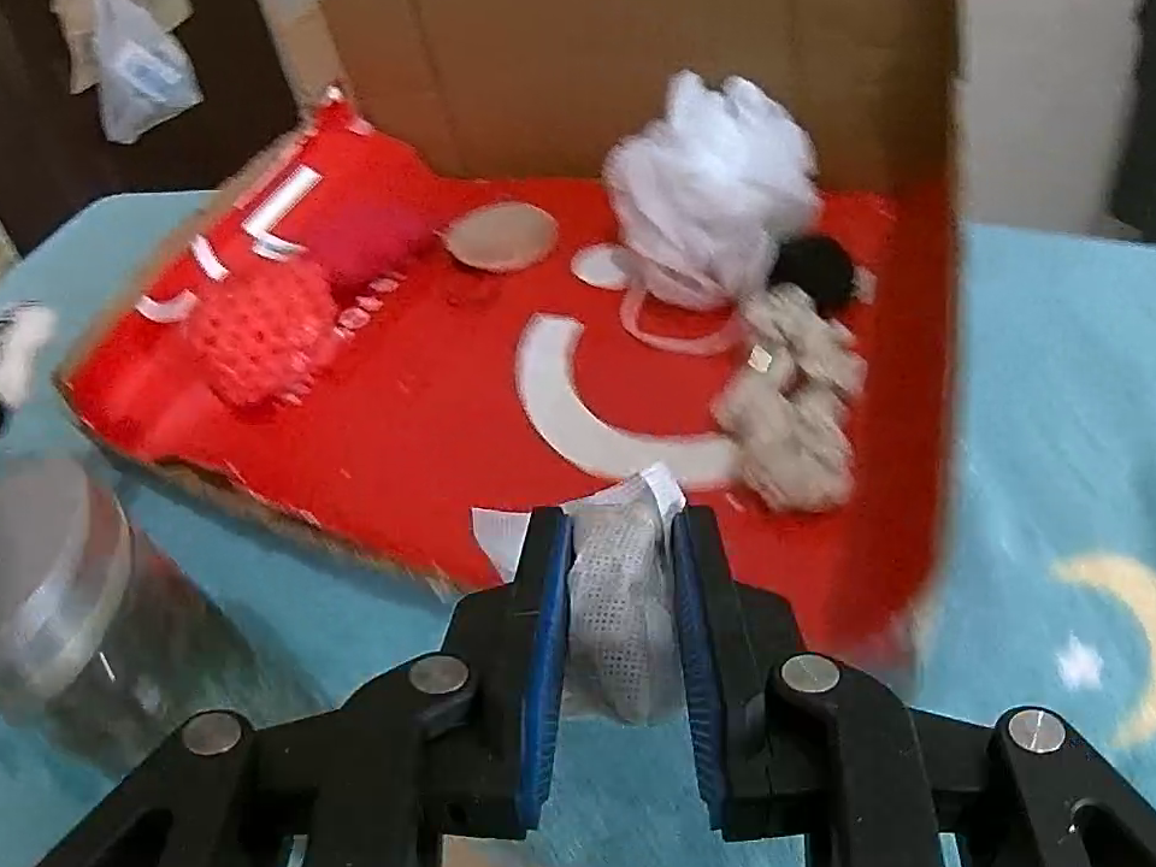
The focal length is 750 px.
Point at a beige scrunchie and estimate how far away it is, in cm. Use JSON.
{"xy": [792, 405], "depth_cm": 23.5}
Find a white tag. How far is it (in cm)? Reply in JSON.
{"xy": [660, 489], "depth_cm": 12.6}
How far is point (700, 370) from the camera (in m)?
0.287
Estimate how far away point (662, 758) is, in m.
0.181
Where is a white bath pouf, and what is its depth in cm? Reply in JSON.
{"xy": [714, 188], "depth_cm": 28.8}
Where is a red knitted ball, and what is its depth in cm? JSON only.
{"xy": [263, 332], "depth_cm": 29.5}
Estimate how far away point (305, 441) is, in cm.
29.6
